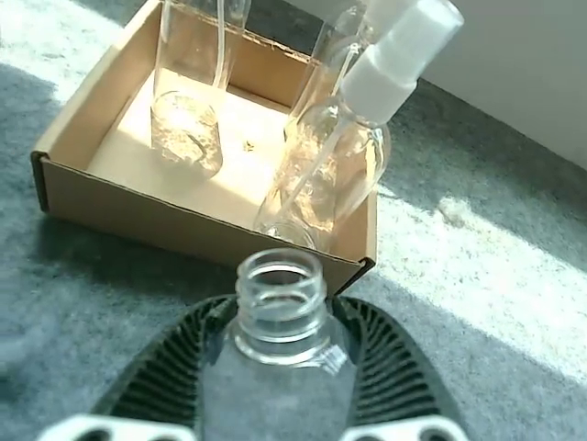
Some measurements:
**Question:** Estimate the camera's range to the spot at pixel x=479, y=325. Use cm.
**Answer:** ~25.0 centimetres

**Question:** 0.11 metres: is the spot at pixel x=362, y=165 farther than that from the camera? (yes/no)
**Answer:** Yes

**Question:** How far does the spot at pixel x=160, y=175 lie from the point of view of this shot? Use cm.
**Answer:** ~22.9 centimetres

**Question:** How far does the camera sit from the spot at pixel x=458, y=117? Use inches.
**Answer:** ~15.6 inches

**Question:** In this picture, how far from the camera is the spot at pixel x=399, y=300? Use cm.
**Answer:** ~23.9 centimetres

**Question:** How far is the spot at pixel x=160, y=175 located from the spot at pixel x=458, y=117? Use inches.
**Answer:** ~11.5 inches

